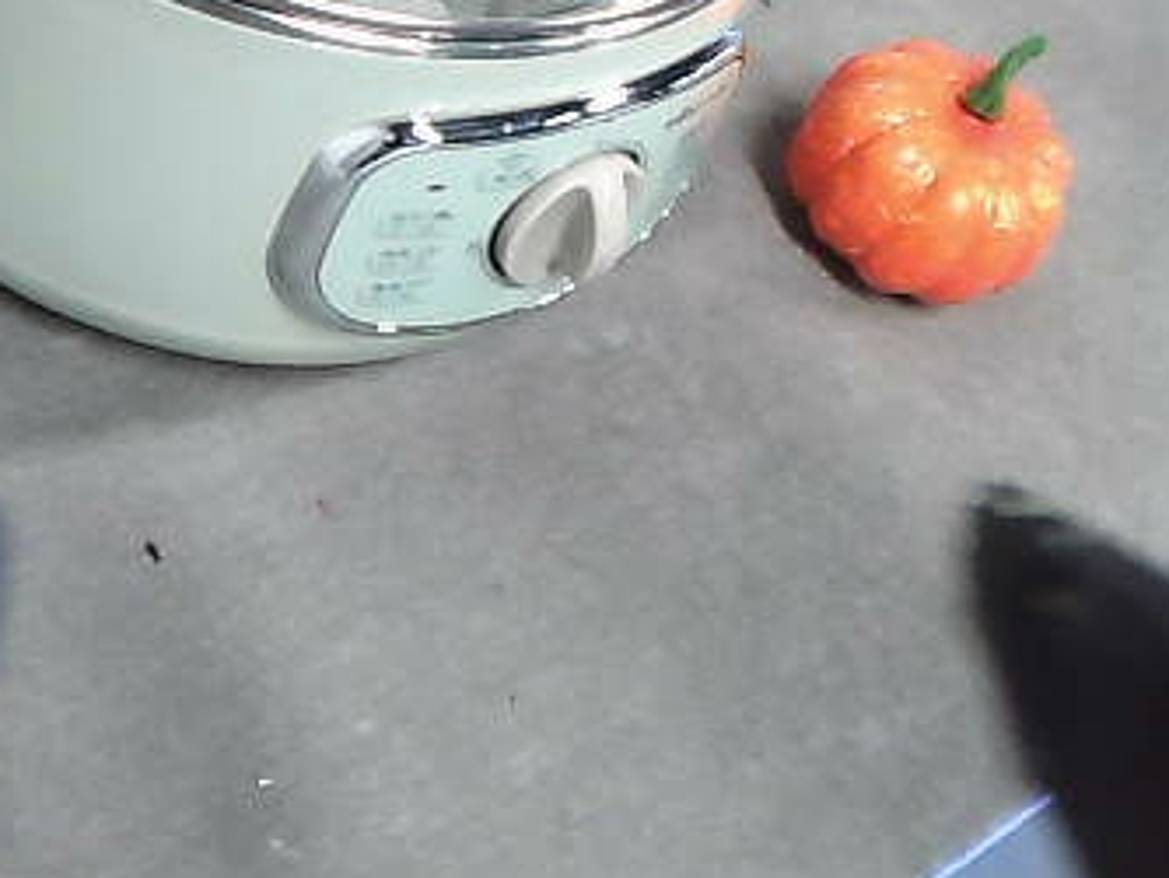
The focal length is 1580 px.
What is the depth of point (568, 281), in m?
0.370
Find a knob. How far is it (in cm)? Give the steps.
Location: (568, 229)
Edges: (493, 264), (634, 194)
Size in the image = √((634 − 493)² + (264 − 194)²) = 157 px
True size ≈ 3.5 cm
Distance from the camera = focal length × true size ÷ size in the image = 1580 × 3.5 ÷ 157 = 35.2 cm
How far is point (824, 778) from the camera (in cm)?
38.6
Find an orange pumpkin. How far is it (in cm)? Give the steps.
Location: (932, 169)
Edges: (805, 202), (1060, 140)
Size in the image = √((1060 − 805)² + (202 − 140)²) = 262 px
True size ≈ 8.0 cm
Distance from the camera = focal length × true size ÷ size in the image = 1580 × 8.0 ÷ 262 = 48.2 cm
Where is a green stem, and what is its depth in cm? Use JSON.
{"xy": [988, 99], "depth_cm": 47.7}
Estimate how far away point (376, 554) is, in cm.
38.6
